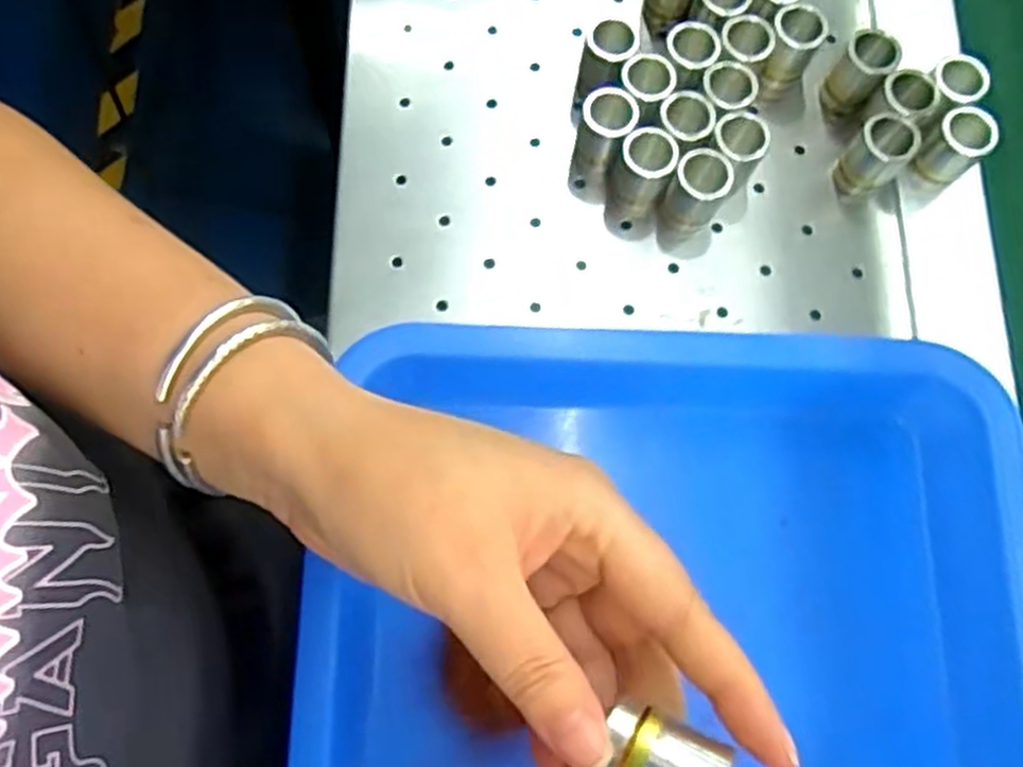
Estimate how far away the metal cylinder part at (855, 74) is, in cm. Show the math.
Edge pixels: (889, 34), (823, 112)
True size ~ 4.5 cm
Apparent size = sqrt((889 - 823)**2 + (112 - 34)**2) = 102 px
Focal length ~ 820 px
Depth = focal length * true size / apparent size = 820 * 4.5 / 102 = 36.2 cm
